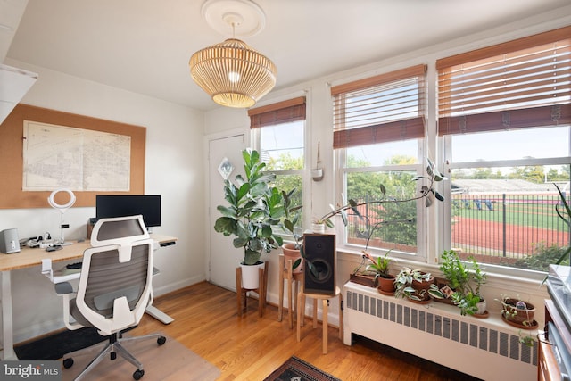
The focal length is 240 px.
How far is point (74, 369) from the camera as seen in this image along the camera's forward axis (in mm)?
1829

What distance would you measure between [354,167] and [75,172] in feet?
9.37

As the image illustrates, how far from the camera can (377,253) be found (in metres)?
2.27

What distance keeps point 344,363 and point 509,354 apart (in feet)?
3.48

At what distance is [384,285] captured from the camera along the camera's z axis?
1966 millimetres

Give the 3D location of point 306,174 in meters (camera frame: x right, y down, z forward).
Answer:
(0.23, -0.18, 2.68)

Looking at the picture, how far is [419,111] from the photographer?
205 cm

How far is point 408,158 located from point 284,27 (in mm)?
1462

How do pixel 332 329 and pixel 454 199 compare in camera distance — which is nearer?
pixel 454 199

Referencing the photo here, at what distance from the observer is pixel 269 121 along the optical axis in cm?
293

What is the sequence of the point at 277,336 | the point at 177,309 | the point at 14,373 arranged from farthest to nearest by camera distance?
the point at 177,309 → the point at 277,336 → the point at 14,373

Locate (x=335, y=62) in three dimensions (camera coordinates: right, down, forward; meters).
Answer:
(0.46, -1.19, 2.26)

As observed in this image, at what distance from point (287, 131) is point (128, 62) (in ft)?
5.49

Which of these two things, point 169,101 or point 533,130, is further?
point 169,101

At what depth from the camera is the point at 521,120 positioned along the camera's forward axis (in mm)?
1661

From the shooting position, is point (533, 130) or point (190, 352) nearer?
point (533, 130)

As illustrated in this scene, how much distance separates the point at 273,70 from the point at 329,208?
4.92ft

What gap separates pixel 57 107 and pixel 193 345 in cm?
264

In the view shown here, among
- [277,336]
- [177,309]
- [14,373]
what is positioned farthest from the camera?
[177,309]

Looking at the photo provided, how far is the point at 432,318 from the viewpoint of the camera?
5.73ft

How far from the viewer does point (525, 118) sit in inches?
65.0

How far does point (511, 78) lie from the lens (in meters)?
1.70

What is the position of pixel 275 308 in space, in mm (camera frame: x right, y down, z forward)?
(-120, 1380, 2848)
